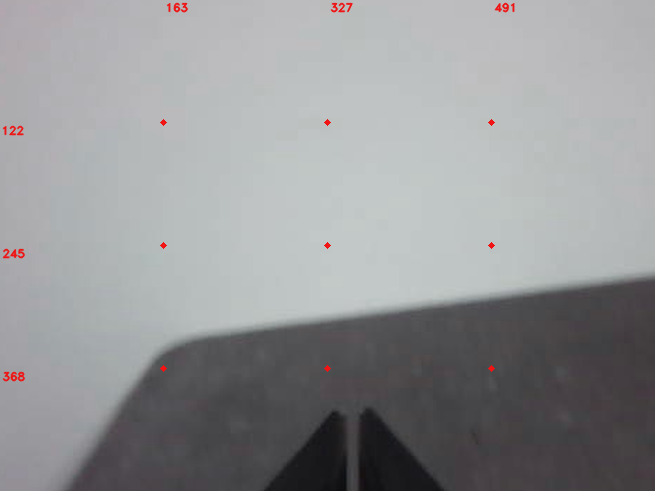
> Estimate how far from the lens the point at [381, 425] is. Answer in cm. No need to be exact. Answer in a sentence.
By my estimate, the point at [381, 425] is 11 centimetres from the camera.
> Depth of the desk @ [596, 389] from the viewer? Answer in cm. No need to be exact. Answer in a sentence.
The desk @ [596, 389] appears at a camera distance of 56 centimetres.
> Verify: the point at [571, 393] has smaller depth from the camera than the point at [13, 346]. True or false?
True
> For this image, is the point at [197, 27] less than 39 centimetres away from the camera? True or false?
False
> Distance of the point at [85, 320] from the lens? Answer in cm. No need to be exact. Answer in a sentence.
The camera depth at the point at [85, 320] is 79 centimetres.
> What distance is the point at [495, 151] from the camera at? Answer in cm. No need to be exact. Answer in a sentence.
The estimated depth of the point at [495, 151] from the camera is 72 centimetres.
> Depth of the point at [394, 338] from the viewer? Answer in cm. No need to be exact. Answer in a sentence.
The distance between the lens and the point at [394, 338] is 72 centimetres.
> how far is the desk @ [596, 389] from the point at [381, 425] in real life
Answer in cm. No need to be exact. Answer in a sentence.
As the crow flies, the point at [381, 425] to the desk @ [596, 389] is 51 centimetres.
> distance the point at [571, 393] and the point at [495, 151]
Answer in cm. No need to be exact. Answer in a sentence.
The Euclidean distance from the point at [571, 393] to the point at [495, 151] measures 29 centimetres.
